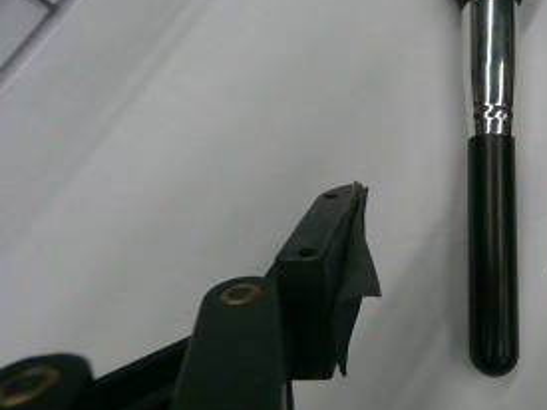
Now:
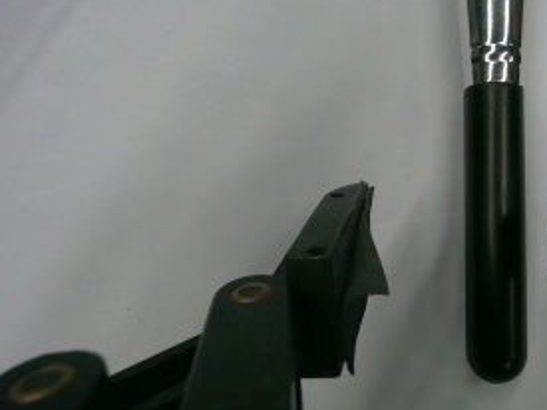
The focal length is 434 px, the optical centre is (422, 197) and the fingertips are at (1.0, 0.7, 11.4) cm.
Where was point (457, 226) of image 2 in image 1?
[461, 248]
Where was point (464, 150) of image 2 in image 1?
[467, 186]
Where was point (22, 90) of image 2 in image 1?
[113, 134]
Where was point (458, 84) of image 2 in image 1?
[463, 135]
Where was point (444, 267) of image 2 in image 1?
[449, 282]
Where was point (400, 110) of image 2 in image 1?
[415, 154]
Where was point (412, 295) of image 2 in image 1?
[419, 305]
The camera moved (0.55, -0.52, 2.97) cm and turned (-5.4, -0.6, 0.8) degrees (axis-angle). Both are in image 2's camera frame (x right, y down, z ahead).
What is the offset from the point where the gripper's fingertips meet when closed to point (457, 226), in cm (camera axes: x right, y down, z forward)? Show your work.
In image 1: (461, 248)
Lens distortion: small
Corrected for the turn = (461, 248) rotated by (5.4, 0.6, -0.8) degrees = (466, 206)
Disparity in y = 206 - 226 = -20 px
Pixels from centre = 206 - 197 = 9 px
Depth = (focal length × move down - pixels from centre × move ahead) / disparity = (434 × (-0.52) - 9 × 2.97) / (-20) = (-225.68 - 26.73) / (-20) = -252.41 / (-20) = 12.6 cm
Right of the camera = (x - centre x) × depth / focal length = (457 - 422) × 12.6 / 434 = 1.0 cm
Down from the camera = (y - centre y) × depth / focal length = (226 - 197) × 12.6 / 434 = 0.8 cm
From the fingertips = (right, down, depth) - fingertips = (1.0, 0.8, 12.6) - (1.0, 0.7, 11.4) = (0.0, 0.1, 1.2) cm
Between the fingers? maybe
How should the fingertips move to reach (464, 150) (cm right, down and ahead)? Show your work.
In image 1: (467, 186)
Lens distortion: small
Corrected for the turn = (467, 186) rotated by (5.4, 0.6, -0.8) degrees = (471, 144)
Disparity in x = 471 - 464 = 7 px, too small to triangulate
Depth ≈ 11.9 cm
Right of the camera = (x - centre x) × depth / focal length = (464 - 422) × 11.9 / 434 = 1.2 cm
Down from the camera = (y - centre y) × depth / focal length = (150 - 197) × 11.9 / 434 = -1.3 cm
From the fingertips = (right, down, depth) - fingertips = (1.2, -1.3, 11.9) - (1.0, 0.7, 11.4) = (0.2, -2.0, 0.5) cm
Between the fingers? maybe
